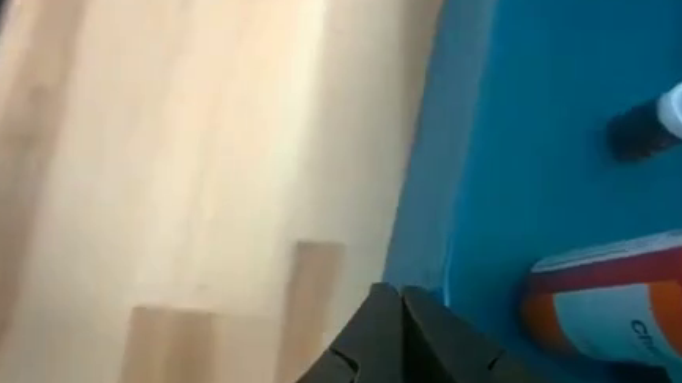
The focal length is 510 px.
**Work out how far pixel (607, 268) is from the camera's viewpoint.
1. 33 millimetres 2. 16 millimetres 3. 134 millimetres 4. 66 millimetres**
3

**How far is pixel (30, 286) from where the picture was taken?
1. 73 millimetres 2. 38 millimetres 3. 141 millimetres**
3

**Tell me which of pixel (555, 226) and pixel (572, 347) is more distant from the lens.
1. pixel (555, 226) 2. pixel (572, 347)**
1

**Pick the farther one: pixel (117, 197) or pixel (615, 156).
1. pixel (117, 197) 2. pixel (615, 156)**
2

